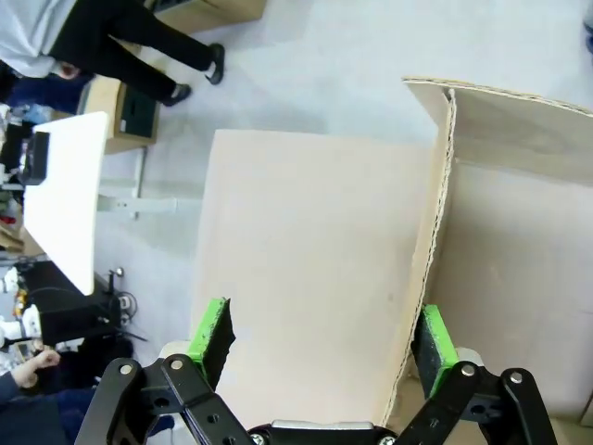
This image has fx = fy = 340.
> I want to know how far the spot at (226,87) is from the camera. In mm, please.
1775 millimetres
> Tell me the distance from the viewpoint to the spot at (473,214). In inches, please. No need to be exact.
12 inches
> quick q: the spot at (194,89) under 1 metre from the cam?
No
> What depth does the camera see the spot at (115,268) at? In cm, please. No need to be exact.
263 centimetres
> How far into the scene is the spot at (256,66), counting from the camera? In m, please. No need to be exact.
1.65 metres
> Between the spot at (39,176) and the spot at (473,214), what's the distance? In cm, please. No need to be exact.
185 centimetres
